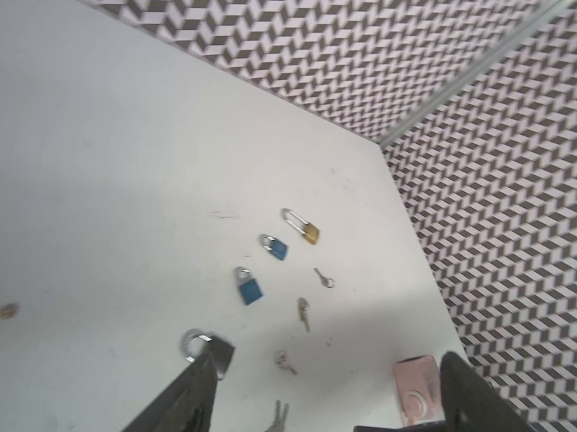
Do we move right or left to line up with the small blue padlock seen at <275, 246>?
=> My answer: left.
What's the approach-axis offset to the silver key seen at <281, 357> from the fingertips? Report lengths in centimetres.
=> The silver key seen at <281, 357>: 16.7 cm.
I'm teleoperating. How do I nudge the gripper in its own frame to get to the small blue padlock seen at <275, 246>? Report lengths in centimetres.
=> Move the gripper 6.7 cm left, 13.7 cm down and 27.5 cm forward.
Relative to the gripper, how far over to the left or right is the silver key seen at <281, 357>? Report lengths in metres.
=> About 0.052 m left.
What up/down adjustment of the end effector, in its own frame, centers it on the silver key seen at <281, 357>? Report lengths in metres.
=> For the arm to point straight at the silver key seen at <281, 357>, its up/down shift in gripper coordinates is 0.218 m down.
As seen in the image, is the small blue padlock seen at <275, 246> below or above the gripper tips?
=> The small blue padlock seen at <275, 246> appears above the gripper tips in the image.
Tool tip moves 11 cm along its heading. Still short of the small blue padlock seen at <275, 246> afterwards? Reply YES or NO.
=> YES.
